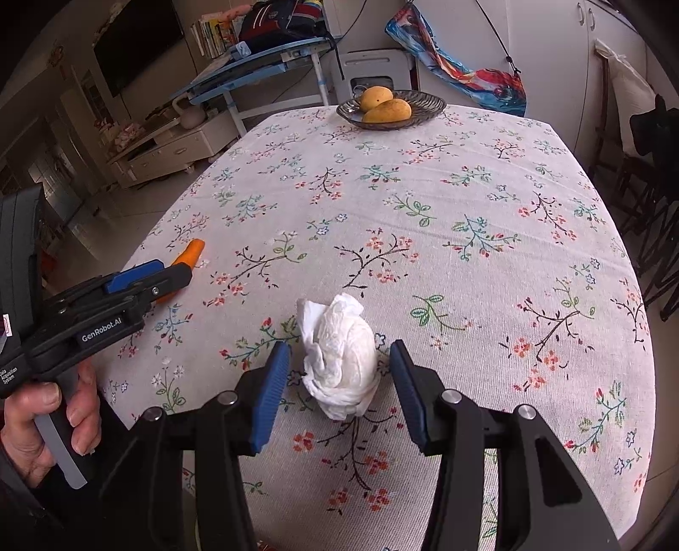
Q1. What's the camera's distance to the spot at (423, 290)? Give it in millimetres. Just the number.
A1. 141

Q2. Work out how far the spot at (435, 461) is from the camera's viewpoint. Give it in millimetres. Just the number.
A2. 87

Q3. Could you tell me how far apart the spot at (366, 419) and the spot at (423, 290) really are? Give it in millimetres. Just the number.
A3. 76

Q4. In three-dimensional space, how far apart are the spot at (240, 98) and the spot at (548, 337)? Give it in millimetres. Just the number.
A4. 1768

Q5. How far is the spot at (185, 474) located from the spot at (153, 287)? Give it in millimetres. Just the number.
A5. 117

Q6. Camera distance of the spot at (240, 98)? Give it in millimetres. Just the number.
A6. 1215

